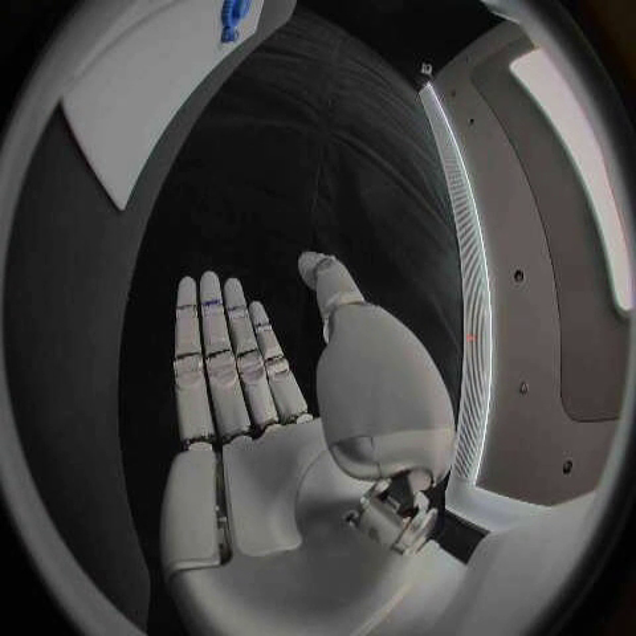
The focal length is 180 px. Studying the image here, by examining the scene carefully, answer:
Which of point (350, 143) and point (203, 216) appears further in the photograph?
point (350, 143)

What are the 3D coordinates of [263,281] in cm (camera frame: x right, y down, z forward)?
(-16.7, -9.1, 56.8)

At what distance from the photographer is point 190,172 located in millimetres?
477

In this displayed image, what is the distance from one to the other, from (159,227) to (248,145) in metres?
0.433

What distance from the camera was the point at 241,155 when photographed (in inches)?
22.19

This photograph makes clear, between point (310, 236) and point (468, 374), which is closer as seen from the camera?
point (310, 236)

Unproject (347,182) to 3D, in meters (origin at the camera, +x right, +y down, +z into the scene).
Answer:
(0.162, -0.514, 0.756)

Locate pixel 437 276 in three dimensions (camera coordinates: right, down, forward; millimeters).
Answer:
(803, -208, 984)

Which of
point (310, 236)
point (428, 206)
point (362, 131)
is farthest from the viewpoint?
point (428, 206)

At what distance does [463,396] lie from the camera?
95.9cm

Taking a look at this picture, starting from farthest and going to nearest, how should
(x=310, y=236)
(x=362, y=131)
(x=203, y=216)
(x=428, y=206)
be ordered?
(x=428, y=206) > (x=362, y=131) > (x=310, y=236) > (x=203, y=216)

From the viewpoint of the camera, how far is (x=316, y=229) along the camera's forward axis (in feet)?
2.181

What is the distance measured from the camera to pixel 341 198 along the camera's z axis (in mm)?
730

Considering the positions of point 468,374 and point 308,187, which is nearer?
point 308,187

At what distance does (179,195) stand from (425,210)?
4.570 ft

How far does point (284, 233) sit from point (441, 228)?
1222mm

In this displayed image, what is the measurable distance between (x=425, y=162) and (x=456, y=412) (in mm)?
1604

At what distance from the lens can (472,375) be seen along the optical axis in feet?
3.089

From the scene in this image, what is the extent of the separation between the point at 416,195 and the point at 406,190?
0.120 m

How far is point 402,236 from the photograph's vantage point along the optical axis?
0.870 m

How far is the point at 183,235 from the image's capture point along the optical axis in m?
0.466

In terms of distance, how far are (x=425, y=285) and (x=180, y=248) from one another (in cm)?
116.7

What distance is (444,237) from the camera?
1.094m
